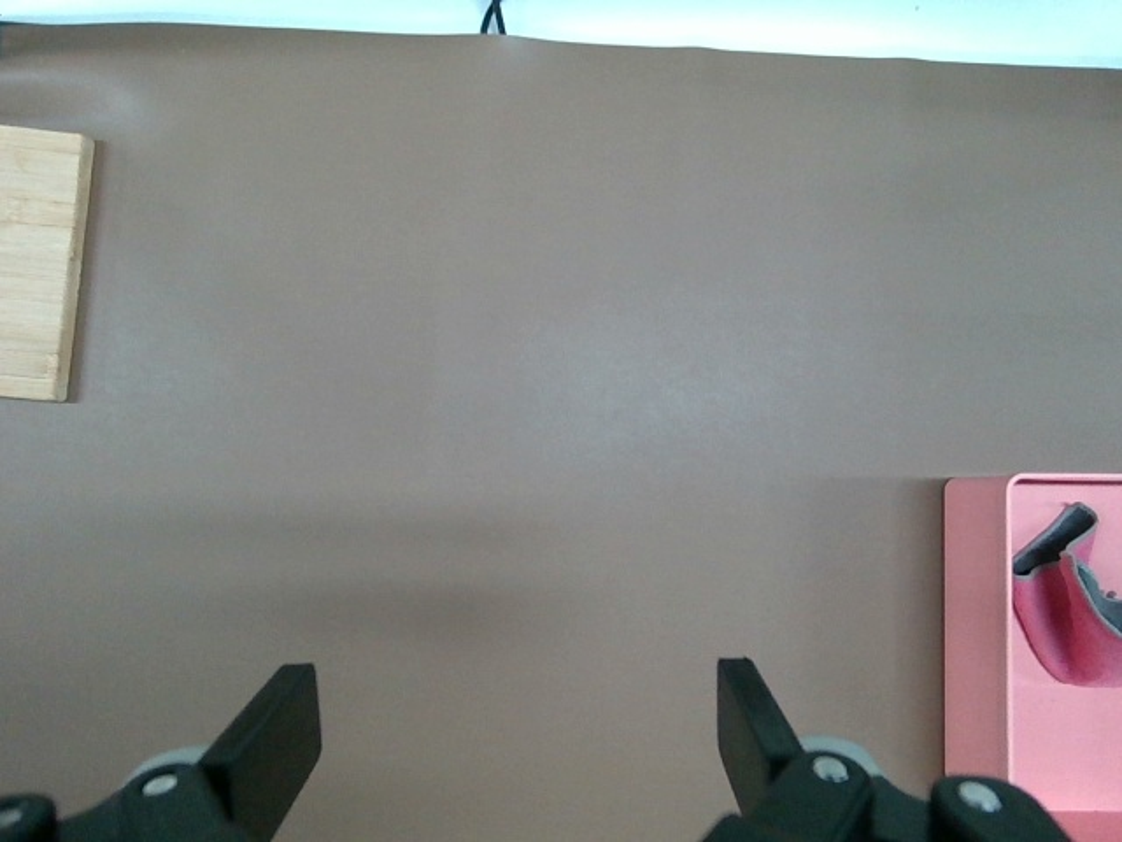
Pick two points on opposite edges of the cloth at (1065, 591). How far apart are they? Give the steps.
Physical size ≈ 16.0 cm
Endpoints: (1065, 504), (1065, 683)
Size in pixels = 683 − 504 = 179 px
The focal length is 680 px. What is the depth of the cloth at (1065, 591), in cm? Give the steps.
Distance from the camera = focal length × physical size / size in pixels = 680 × 16.0 / 179 = 60.8 cm
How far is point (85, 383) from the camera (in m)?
0.609
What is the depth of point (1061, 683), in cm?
61.2
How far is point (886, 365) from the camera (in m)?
0.623
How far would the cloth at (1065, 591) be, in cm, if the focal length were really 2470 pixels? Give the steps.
Distance from the camera = focal length × physical size / size in pixels = 2470 × 16.0 / 179 = 220.8 cm
